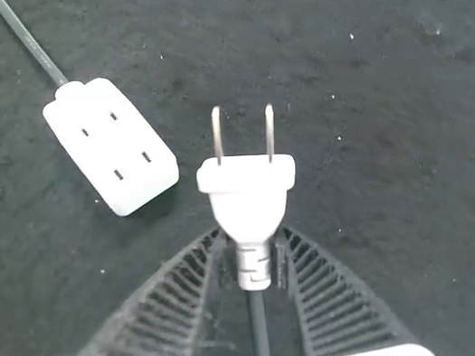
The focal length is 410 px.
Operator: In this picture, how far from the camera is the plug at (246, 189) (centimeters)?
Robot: 10.9cm
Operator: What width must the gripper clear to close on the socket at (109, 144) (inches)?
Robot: 1.2in
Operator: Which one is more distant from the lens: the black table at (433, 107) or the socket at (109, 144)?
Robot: The black table
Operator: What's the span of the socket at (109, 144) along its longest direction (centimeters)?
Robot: 5.6cm
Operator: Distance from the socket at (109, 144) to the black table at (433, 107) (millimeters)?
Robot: 163mm
